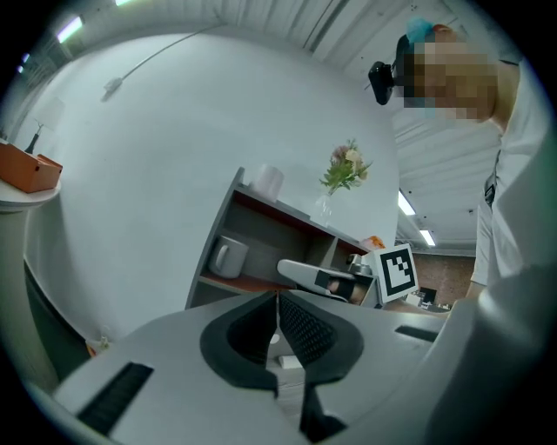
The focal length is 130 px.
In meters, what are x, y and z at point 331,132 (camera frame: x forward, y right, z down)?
(0.588, 0.273, -0.477)

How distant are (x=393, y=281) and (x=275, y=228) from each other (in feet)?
1.181

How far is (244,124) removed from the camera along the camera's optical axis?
0.454m

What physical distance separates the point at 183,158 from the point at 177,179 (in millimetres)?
81

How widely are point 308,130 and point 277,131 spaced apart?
16.4cm

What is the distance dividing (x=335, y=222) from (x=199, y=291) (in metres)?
0.562

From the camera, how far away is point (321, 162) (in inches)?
21.44

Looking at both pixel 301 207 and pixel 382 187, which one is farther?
pixel 382 187

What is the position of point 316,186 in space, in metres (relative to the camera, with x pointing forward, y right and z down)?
(0.523, 0.153, -0.150)

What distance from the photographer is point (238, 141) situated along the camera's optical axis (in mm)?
442

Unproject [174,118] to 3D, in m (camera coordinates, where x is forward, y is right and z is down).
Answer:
(0.368, -0.433, -0.430)

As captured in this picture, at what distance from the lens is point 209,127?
41.1 centimetres

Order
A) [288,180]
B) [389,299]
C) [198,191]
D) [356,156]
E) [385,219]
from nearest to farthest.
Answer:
[389,299], [356,156], [198,191], [288,180], [385,219]

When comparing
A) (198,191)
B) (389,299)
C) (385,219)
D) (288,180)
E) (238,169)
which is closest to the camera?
(389,299)

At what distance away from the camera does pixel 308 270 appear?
163 millimetres

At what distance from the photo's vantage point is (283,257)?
0.446 m

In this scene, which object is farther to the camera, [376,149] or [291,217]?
[376,149]

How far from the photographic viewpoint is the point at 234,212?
403 millimetres

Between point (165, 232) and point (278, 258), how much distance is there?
0.387 meters

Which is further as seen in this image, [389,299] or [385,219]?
[385,219]

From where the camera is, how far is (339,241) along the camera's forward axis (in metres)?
0.400

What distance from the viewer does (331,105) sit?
624mm

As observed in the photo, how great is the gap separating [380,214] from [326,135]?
0.535 m
